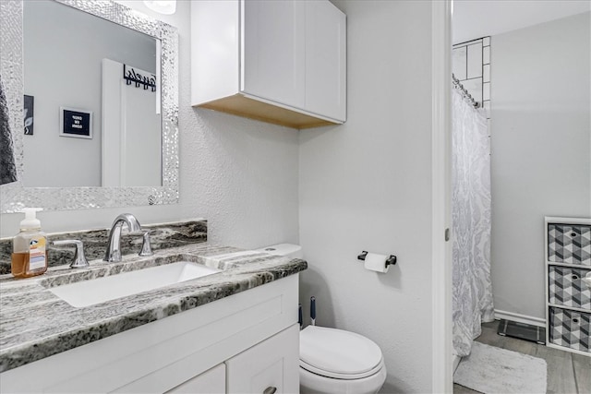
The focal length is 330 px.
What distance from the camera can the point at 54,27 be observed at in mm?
1002

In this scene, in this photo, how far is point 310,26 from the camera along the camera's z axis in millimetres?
1474

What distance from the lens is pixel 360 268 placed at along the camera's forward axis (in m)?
1.70

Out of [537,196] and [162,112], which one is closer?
[162,112]

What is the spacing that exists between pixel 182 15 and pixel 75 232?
93 centimetres

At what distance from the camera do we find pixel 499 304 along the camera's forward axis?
277 cm

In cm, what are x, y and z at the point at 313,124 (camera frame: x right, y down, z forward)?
(10, -39, 177)

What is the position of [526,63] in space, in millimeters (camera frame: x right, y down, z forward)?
(1865, -1080, 2635)

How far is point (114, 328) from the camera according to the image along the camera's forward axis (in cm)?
60

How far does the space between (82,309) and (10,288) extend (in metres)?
0.28

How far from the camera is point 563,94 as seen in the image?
97.9 inches

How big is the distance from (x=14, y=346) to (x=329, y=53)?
5.13 feet

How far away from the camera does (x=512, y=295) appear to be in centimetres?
272

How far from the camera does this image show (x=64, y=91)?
101cm

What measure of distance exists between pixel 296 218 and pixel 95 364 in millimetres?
1379

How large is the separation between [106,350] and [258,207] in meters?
1.08

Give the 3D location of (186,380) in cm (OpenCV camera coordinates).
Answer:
(-25, 42, 74)

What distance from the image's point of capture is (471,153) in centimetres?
234

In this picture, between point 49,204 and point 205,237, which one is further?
point 205,237

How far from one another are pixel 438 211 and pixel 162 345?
121 cm

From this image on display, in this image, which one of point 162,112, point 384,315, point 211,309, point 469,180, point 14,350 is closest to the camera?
point 14,350

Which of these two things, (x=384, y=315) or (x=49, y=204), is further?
(x=384, y=315)

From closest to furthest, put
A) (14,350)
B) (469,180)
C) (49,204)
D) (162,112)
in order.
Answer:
(14,350), (49,204), (162,112), (469,180)
